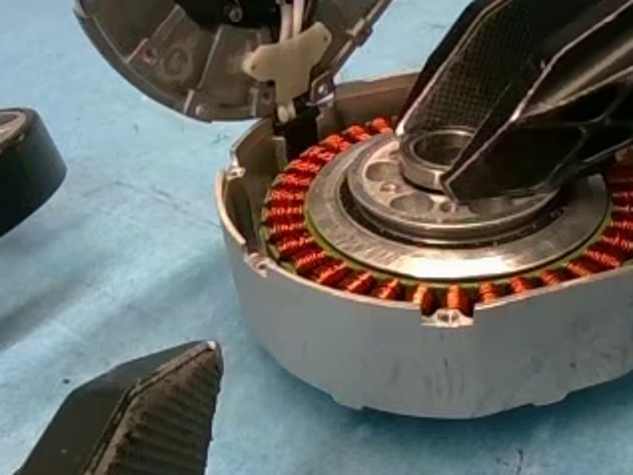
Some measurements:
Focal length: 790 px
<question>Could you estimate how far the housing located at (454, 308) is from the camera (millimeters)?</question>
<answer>About 133 mm.</answer>
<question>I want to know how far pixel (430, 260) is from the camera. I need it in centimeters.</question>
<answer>Around 14.3 cm.</answer>
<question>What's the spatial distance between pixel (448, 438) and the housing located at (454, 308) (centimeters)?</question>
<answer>Somewhere around 2.9 cm.</answer>
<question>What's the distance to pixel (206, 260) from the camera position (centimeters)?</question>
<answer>Roughly 20.1 cm from the viewpoint.</answer>
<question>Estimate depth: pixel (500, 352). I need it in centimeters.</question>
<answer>Looks like 12.5 cm.</answer>
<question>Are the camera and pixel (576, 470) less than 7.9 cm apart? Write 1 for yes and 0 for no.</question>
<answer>0</answer>
